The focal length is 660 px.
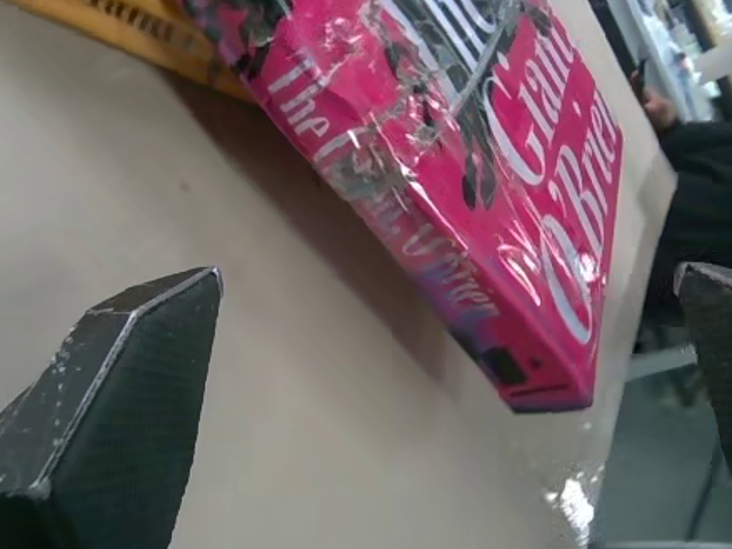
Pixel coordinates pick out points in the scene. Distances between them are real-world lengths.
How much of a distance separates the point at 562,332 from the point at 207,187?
10.9cm

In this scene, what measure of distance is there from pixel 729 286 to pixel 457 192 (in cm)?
9.2

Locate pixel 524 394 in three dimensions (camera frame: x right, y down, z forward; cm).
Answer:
(4.8, 3.6, 19.8)

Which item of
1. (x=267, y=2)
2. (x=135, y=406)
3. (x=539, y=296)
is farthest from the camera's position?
(x=539, y=296)

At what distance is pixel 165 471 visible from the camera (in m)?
0.08

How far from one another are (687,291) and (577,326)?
0.10 m

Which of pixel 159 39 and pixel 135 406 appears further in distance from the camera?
pixel 159 39

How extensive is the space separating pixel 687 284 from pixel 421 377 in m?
0.12

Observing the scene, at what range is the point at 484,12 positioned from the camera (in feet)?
0.74

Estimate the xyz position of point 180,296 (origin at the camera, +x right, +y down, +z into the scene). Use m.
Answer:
(-0.024, 0.003, 0.087)

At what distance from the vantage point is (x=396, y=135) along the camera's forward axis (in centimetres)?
15.7

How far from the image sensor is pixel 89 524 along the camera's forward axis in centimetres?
6.2

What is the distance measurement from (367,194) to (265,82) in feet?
0.12

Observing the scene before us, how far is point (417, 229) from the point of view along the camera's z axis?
16.3 cm

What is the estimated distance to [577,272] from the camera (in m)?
0.22

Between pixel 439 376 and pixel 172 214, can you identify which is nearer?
pixel 172 214

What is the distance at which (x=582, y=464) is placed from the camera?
11.03 inches

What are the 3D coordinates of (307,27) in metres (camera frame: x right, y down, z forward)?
(-0.013, -0.055, 0.143)

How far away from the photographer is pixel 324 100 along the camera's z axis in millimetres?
146

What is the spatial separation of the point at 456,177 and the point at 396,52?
0.119 feet

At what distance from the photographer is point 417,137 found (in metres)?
0.17

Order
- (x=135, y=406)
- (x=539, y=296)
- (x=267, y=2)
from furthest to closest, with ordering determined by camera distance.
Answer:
(x=539, y=296)
(x=267, y=2)
(x=135, y=406)

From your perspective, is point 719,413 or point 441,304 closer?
point 719,413
